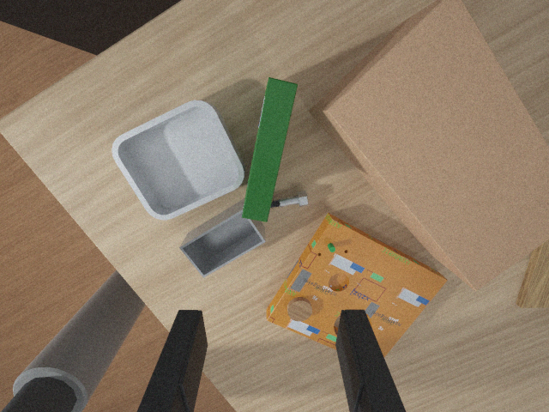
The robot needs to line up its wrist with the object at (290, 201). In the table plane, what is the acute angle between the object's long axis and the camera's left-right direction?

10°.

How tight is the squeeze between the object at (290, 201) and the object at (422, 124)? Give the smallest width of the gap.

0.06 m.

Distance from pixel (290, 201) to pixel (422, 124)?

0.14 m.

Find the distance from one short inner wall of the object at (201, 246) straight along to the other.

0.07 m.

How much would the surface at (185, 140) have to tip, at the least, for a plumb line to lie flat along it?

90°.

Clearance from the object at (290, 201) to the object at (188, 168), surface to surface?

0.03 m.

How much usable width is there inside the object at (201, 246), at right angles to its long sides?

0.04 m.

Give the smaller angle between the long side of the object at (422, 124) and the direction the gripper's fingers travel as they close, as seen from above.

47°.

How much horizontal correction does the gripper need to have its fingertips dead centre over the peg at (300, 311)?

0.13 m.

